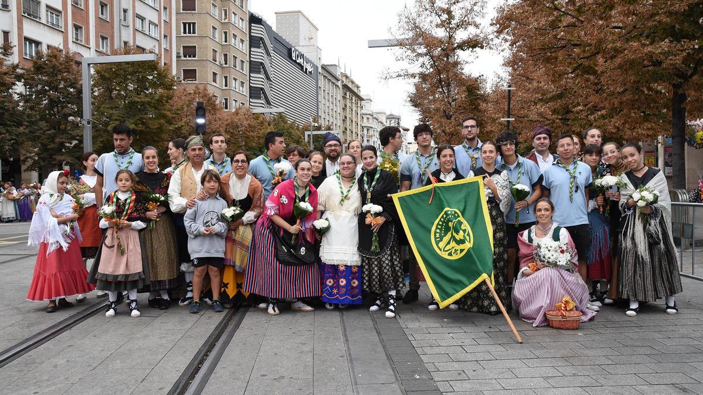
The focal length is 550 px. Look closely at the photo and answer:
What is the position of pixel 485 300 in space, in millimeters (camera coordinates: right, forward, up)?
(1592, 6535, -1221)

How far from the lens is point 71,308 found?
23.6ft

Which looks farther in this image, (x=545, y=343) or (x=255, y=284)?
(x=255, y=284)

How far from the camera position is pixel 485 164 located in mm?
6742

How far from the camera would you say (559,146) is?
6859mm

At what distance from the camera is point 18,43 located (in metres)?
32.0

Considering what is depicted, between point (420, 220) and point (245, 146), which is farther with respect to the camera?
point (245, 146)

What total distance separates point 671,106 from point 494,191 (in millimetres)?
10058

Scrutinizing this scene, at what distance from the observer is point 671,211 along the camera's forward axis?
7.55 meters

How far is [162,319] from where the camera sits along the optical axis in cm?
651

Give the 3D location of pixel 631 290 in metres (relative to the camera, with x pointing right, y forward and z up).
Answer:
(3.33, 6.58, -1.11)

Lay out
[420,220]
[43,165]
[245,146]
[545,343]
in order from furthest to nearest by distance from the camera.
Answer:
[245,146] > [43,165] > [420,220] > [545,343]

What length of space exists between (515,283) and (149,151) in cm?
486

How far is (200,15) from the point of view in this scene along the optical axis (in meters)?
57.0

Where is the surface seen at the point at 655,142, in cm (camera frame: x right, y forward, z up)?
(1240, 2253, 225)

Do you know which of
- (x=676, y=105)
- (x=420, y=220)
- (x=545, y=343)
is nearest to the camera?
(x=545, y=343)

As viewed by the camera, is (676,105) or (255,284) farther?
(676,105)

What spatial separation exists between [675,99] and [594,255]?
8.11m

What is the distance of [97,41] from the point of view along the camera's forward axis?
132ft

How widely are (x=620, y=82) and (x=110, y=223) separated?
459 inches

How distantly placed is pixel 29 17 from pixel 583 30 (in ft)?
105

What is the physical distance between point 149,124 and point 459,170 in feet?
79.4

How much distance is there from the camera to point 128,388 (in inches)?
166
